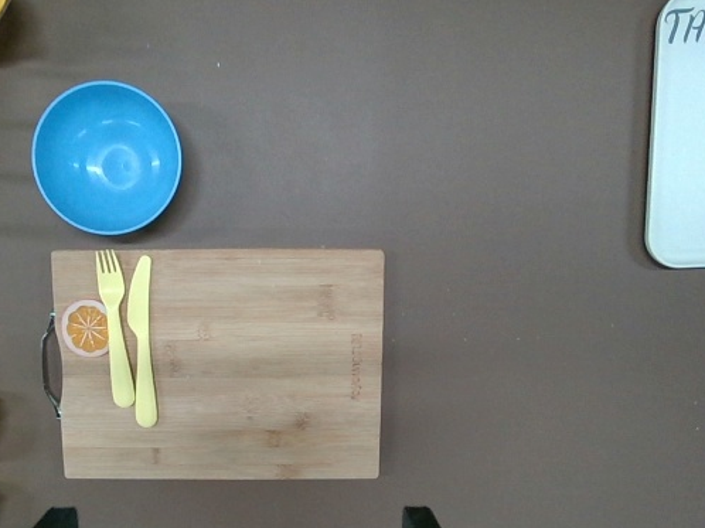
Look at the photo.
- More than 0.03 metres wide: is that true of the orange at 84,320? (yes/no)
- yes
- Work out how far the cutting board at 266,334 is from the camera's viewpoint.
- 0.553 metres
- How far off is the orange at 84,320 from whoever took this picture?
- 0.549 metres
